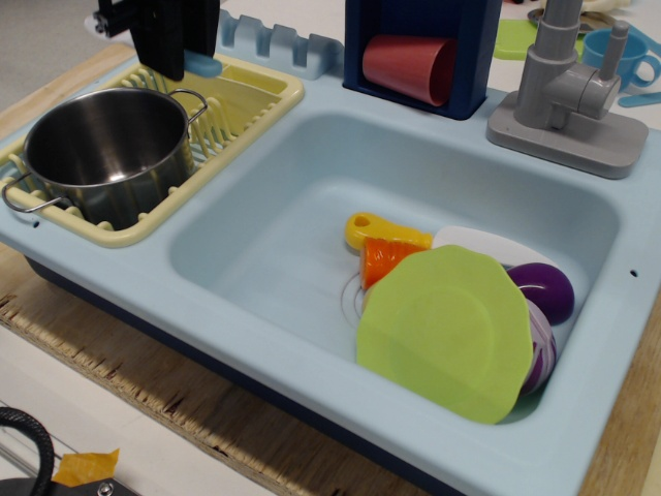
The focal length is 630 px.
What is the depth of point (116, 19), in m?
0.296
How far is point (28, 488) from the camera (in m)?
0.253
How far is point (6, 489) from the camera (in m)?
0.253
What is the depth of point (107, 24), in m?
0.296
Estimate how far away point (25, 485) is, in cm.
25.4
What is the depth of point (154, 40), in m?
0.336
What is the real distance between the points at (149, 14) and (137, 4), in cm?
1.0
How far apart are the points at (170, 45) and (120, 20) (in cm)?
3.3
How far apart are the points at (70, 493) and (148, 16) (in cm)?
22.4
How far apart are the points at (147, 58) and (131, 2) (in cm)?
4.4
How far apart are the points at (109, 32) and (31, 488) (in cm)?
20.5
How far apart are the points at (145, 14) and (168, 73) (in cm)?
3.6
